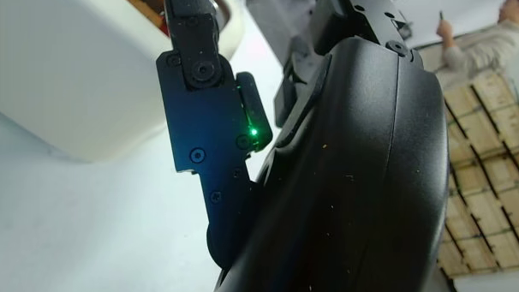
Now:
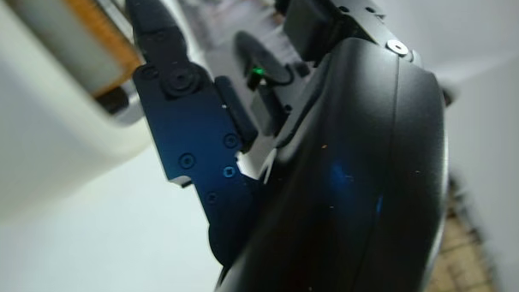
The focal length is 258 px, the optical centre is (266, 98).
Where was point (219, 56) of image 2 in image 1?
[260, 7]
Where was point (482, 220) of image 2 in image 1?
out of view
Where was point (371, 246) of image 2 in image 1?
on the gripper
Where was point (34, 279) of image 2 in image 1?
[133, 211]
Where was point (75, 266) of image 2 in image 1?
[165, 199]
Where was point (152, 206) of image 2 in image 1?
hidden
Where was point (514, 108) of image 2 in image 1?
out of view
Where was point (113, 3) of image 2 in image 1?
out of view
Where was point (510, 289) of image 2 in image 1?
out of view
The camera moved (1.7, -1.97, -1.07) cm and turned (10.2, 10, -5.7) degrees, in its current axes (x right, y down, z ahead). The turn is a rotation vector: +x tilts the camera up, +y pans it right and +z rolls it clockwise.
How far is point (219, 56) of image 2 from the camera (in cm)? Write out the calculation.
In image 1: (260, 7)
Lens distortion: small
Corrected for the turn = (260, 7) rotated by (-10.2, -10, 5.7) degrees = (222, 53)
Disparity in x = 222 − 219 = 3 px, too small to triangulate
Estimated depth ≈ 285.1 cm
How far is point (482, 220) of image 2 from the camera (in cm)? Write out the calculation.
In image 1: out of view, so can't triangulate
Estimated depth ≈ 279.8 cm
